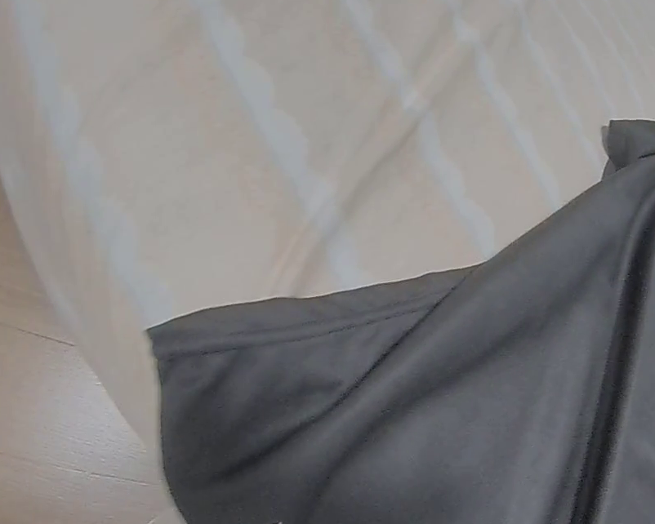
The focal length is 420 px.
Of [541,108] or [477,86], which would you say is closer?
[477,86]

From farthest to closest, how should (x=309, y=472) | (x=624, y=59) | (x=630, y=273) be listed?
(x=624, y=59)
(x=630, y=273)
(x=309, y=472)

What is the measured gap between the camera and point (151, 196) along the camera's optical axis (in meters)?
0.163

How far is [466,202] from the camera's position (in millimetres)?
210

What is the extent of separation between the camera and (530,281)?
19.2 cm

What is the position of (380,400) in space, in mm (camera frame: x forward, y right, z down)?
(151, 18, 50)

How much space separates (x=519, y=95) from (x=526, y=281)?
0.142 m

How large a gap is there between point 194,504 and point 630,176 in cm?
31.9

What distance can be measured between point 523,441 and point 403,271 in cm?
10.0

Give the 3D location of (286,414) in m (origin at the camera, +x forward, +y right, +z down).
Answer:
(0.146, -0.016, 0.052)

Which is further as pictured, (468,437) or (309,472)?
(468,437)

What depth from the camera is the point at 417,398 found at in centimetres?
16.1

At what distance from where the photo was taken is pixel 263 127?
0.183 m

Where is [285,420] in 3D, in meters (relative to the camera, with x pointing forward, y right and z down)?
(0.145, -0.017, 0.054)

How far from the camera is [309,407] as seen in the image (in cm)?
14.8

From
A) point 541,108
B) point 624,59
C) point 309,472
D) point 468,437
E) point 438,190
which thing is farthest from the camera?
point 624,59

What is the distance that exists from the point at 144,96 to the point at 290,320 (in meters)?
0.106

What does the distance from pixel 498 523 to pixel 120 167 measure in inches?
8.45

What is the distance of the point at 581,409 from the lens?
0.193 m

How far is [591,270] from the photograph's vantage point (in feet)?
0.736

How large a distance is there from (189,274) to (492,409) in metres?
0.138

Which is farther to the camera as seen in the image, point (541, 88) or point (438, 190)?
point (541, 88)

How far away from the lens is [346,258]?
6.98 inches
